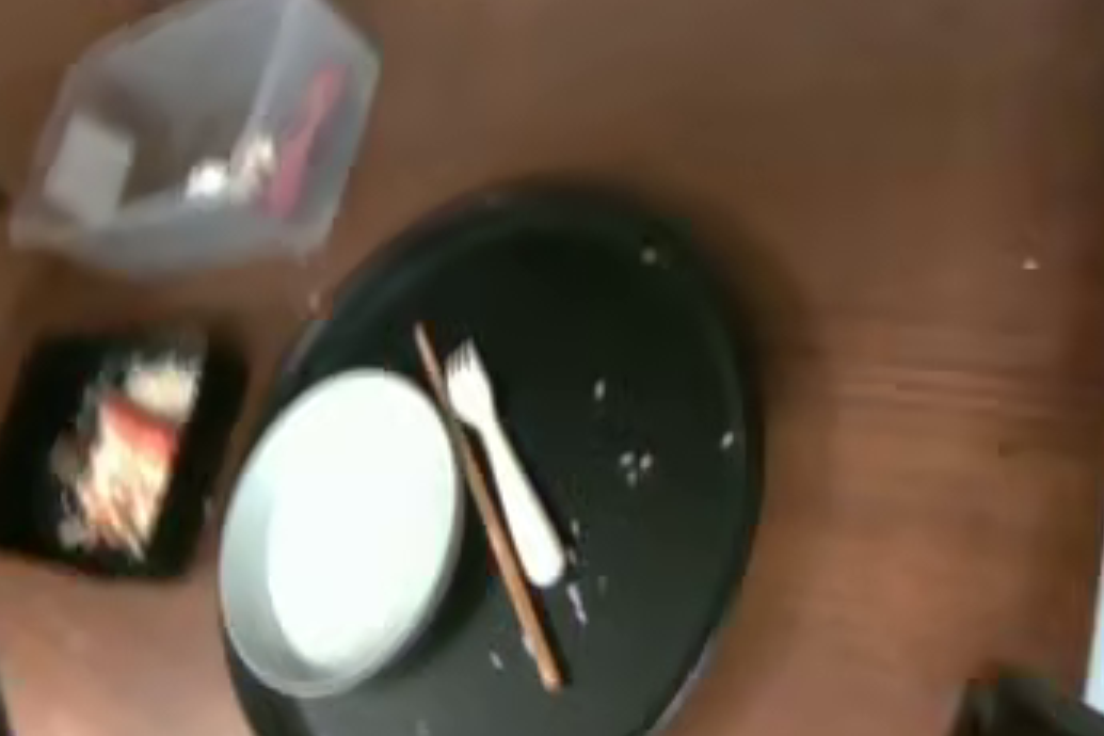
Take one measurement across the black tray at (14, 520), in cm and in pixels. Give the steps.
True span ≈ 19.0 cm
Edge pixels: (70, 567), (143, 331)
Apparent span = √((143 − 70)² + (567 − 331)²) = 247 px
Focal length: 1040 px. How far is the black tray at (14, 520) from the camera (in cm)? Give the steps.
Depth = focal length × true span ÷ apparent span = 1040 × 19.0 ÷ 247 = 80.0 cm
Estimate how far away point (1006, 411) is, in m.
0.418
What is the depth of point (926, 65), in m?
0.506
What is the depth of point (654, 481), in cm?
50.5
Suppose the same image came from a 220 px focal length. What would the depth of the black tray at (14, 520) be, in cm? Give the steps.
Depth = focal length × true span ÷ apparent span = 220 × 19.0 ÷ 247 = 16.9 cm
